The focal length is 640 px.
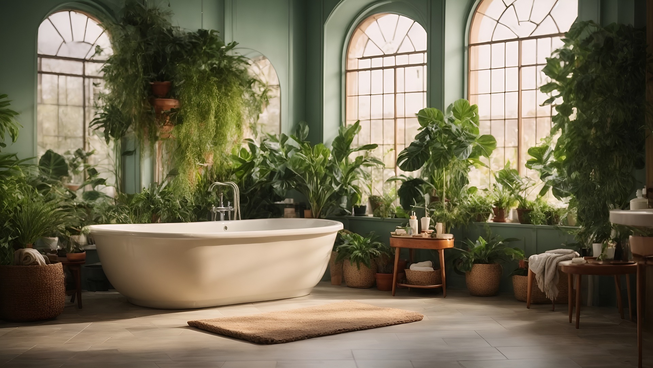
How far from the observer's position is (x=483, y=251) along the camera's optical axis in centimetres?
552

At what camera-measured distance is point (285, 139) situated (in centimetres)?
652

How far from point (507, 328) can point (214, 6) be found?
4.14 m

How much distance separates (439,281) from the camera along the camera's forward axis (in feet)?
18.5

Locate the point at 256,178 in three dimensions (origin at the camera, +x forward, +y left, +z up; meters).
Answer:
(6.41, 0.70, 0.06)

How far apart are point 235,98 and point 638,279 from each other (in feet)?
12.1

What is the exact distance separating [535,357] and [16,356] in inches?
111

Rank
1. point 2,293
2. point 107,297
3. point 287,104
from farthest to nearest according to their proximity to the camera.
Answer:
point 287,104, point 107,297, point 2,293

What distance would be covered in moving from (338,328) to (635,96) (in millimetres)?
2646

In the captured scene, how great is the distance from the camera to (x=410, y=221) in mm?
5633

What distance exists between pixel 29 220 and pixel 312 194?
104 inches

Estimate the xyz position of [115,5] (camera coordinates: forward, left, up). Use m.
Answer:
(5.70, 1.87, 1.59)

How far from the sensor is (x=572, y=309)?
189 inches

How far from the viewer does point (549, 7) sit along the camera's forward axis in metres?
5.89

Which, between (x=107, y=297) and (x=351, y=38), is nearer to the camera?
(x=107, y=297)

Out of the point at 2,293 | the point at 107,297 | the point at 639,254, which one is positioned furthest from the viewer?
the point at 107,297

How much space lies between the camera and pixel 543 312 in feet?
15.8

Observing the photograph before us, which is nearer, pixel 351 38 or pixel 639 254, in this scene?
pixel 639 254

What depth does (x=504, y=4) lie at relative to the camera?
20.2ft

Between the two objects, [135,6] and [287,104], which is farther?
[287,104]

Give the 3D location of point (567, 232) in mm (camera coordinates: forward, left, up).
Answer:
(5137, -1926, -387)

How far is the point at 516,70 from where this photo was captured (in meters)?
6.09

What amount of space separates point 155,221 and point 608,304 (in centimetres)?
381
